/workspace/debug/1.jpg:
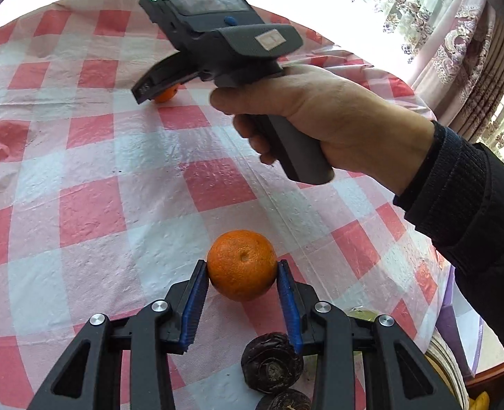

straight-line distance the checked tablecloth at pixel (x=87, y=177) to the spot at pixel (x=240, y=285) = 15.5 cm
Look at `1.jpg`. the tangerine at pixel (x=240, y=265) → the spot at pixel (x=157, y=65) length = 14.8 cm
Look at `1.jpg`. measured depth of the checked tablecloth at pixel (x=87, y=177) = 14.3 cm
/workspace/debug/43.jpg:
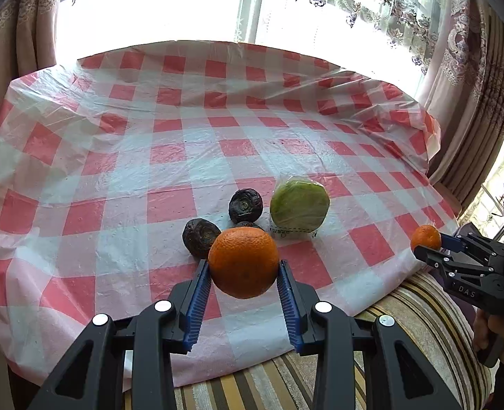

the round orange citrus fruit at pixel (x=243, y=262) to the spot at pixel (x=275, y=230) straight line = 12.4 cm
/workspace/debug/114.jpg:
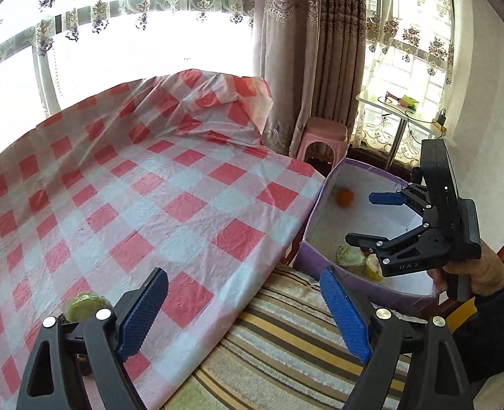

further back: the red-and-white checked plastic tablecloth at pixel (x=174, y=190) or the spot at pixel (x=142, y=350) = The red-and-white checked plastic tablecloth at pixel (x=174, y=190)
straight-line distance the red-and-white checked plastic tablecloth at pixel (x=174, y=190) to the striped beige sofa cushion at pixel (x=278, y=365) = 31.8 cm
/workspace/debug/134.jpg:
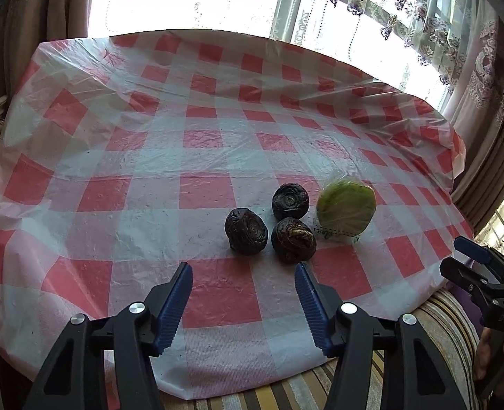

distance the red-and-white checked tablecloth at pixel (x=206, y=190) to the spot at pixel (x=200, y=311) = 12.5 cm
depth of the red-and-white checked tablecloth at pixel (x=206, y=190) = 22.1 cm
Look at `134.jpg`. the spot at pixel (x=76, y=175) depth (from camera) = 19.2 cm
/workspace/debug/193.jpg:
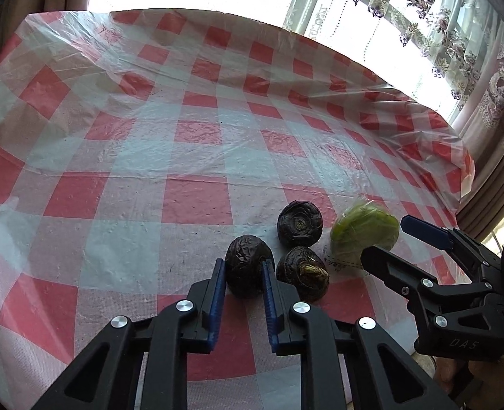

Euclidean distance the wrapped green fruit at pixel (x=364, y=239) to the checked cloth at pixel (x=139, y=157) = 21.7 cm
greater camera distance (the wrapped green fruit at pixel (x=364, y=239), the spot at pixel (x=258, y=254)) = The wrapped green fruit at pixel (x=364, y=239)
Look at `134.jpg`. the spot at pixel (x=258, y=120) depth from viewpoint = 38.4 cm
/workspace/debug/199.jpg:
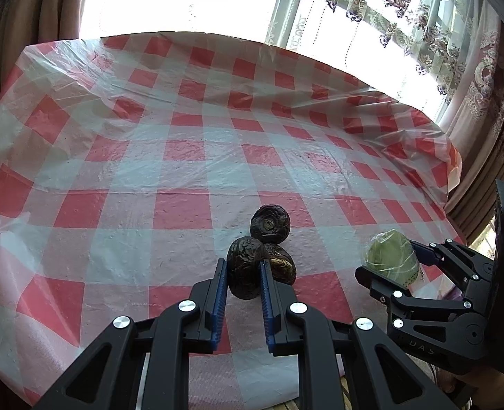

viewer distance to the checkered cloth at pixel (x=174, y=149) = 27.5 cm
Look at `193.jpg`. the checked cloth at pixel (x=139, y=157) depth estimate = 19.1 cm
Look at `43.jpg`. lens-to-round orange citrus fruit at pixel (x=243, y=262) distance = 10.5 cm
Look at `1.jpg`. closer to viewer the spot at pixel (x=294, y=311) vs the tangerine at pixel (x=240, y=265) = The spot at pixel (x=294, y=311)
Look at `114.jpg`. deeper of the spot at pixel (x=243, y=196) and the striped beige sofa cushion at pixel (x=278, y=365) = The spot at pixel (x=243, y=196)
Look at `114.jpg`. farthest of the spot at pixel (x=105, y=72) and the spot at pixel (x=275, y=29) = The spot at pixel (x=275, y=29)
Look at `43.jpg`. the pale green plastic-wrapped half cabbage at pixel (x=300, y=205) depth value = 20.9 cm
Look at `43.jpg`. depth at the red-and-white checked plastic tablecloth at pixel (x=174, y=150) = 31.6 cm
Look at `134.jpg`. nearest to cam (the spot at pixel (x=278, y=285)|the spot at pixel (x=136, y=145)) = The spot at pixel (x=278, y=285)
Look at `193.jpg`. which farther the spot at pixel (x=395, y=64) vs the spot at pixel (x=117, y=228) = The spot at pixel (x=395, y=64)
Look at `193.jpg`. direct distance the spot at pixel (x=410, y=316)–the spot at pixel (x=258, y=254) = 18.1 cm
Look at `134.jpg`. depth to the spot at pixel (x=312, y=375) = 11.0 cm
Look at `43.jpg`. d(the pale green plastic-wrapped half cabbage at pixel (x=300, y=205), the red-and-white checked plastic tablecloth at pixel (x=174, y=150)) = 21.7 cm
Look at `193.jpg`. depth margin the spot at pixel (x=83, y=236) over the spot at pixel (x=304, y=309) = 4.7 cm
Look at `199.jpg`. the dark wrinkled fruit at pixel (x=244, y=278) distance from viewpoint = 11.5 cm
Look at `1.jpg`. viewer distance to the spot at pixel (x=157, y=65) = 12.3 cm
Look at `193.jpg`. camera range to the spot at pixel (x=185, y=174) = 19.2 cm
